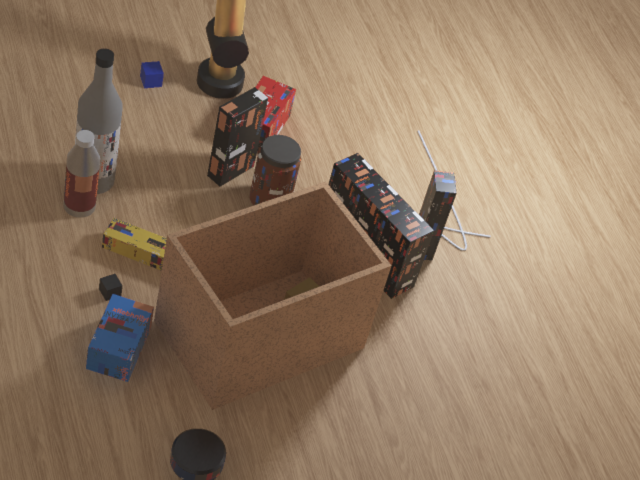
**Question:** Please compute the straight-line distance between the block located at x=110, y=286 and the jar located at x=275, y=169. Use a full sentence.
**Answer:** From the block located at x=110, y=286 to the jar located at x=275, y=169 it is 0.36 m.

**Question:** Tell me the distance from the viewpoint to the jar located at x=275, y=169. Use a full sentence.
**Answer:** The image puts the jar located at x=275, y=169 at a depth of 2.59 m.

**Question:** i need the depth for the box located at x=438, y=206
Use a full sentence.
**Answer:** The box located at x=438, y=206 lies at roughly 2.56 m from the camera.

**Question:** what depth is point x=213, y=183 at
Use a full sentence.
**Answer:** From the viewpoint of this photo, point x=213, y=183 is 2.70 m away.

